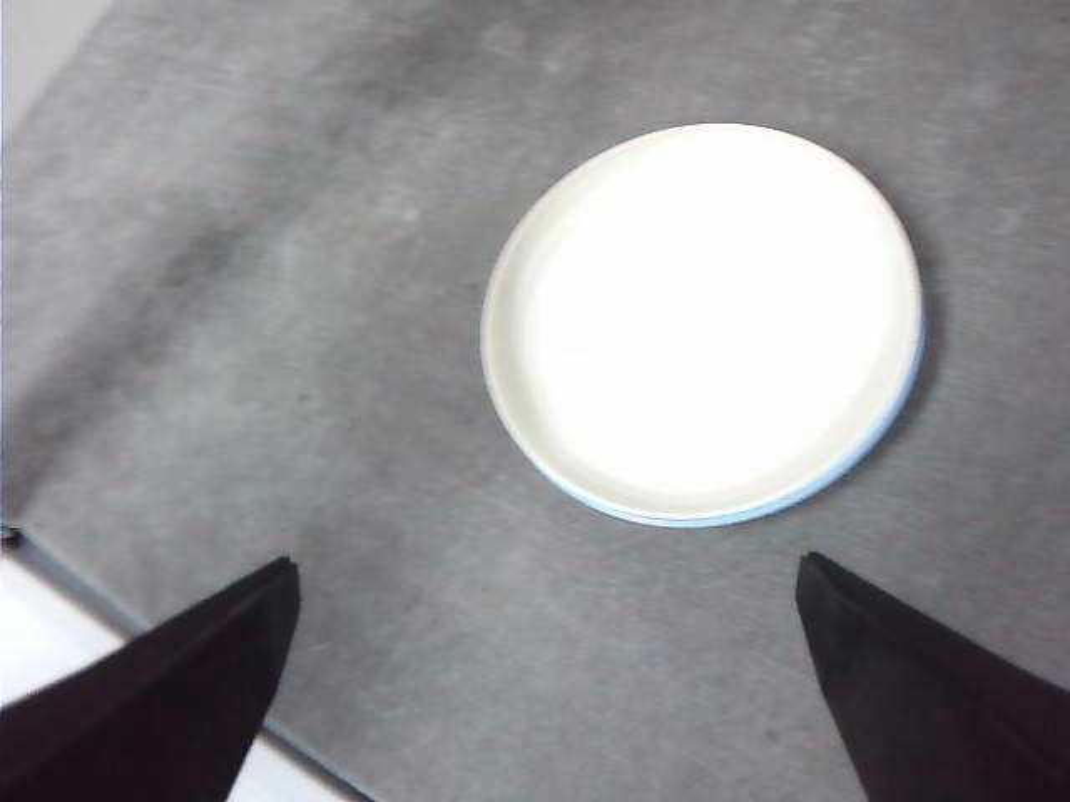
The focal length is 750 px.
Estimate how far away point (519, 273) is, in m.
0.425
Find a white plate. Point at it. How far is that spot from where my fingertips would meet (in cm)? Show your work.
Where the fingertips would meet: at (554, 579), depth ~ 12.3 cm
White plate: at (704, 304), depth ~ 38.9 cm
Ahead = object depth - fingertip depth = 38.9 - 12.3 = 26.6 cm
Right of the fingertips ~ 8.0 cm
Down from the fingertips ~ -7.8 cm
Distance = sqrt(ahead**2 + right**2 + down**2) = sqrt(26.6**2 + 8.0**2 + (-7.8)**2) = 28.9 cm
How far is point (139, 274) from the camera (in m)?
0.551
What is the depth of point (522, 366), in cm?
40.0
